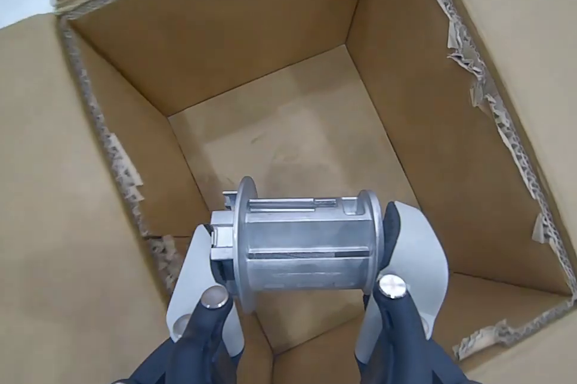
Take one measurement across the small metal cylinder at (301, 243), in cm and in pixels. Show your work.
Real size ≈ 6.0 cm
Edge pixels: (212, 243), (382, 243)
Size in the image = 382 - 212 = 170 px
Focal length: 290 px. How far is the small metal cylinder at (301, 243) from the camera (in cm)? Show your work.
Distance = focal length * real size / size in the image = 290 * 6.0 / 170 = 10.2 cm
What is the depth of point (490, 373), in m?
0.158
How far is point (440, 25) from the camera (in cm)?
18.1
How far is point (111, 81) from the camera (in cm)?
19.5
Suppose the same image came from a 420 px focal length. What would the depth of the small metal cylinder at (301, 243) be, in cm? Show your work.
Distance = focal length * real size / size in the image = 420 * 6.0 / 170 = 14.8 cm
